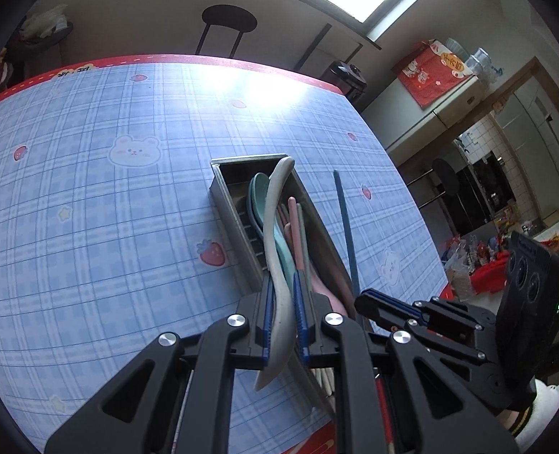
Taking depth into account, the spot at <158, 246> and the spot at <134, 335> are 8.7 cm apart.
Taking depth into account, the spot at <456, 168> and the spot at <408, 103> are 201.1 cm apart.
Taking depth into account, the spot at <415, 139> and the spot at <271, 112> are 167.9 cm apart.
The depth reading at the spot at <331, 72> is 104.6 cm.
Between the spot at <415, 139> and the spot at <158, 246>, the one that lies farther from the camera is the spot at <415, 139>.
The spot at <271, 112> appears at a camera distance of 35.4 cm.
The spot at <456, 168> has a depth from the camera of 245.4 cm.
